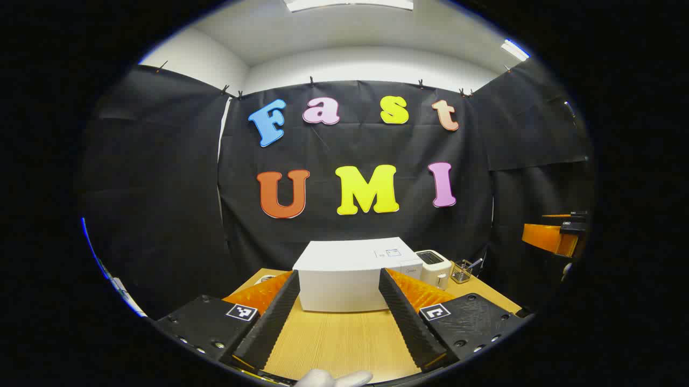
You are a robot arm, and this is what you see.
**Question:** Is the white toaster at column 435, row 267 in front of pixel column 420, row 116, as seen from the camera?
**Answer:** yes

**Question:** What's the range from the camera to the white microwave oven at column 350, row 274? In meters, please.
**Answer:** 0.44

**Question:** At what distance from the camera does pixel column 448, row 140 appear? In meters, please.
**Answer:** 0.88

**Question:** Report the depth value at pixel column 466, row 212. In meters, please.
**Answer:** 0.86

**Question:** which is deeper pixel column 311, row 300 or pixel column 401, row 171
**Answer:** pixel column 401, row 171

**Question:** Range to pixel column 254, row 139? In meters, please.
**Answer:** 0.87

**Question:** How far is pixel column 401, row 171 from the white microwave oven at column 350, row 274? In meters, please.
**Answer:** 0.68

